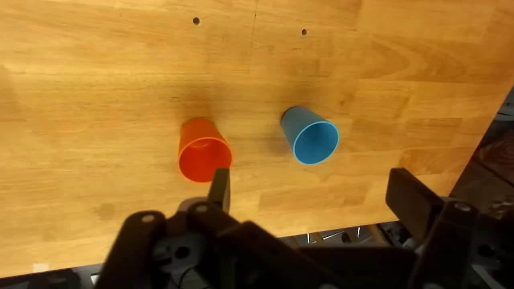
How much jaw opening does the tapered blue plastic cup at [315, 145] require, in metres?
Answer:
About 0.072 metres, judging by the image.
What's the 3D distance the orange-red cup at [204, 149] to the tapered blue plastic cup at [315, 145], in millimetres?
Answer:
Estimated: 187 millimetres.
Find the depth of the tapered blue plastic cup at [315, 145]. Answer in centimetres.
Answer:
The depth is 49.3 centimetres.
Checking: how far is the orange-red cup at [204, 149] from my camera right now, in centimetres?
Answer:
49.9 centimetres from the camera.
